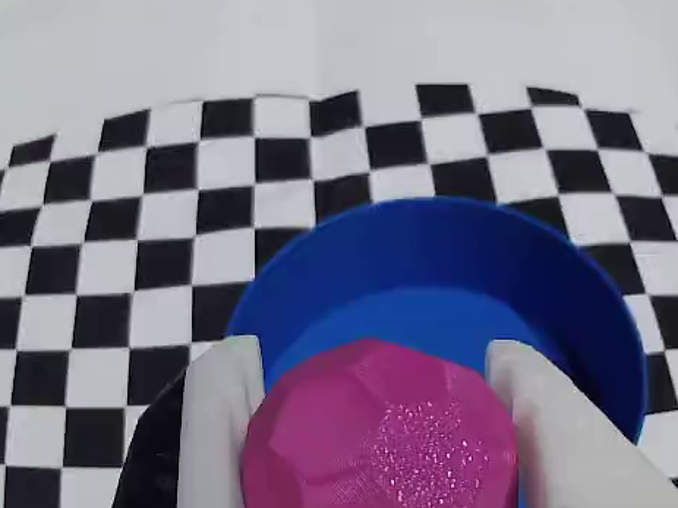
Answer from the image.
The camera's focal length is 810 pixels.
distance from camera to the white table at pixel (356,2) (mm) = 326
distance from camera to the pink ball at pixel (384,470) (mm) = 84
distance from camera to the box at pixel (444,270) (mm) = 233
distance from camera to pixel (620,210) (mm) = 254
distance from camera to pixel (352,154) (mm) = 276
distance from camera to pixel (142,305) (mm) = 244
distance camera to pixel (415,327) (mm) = 232
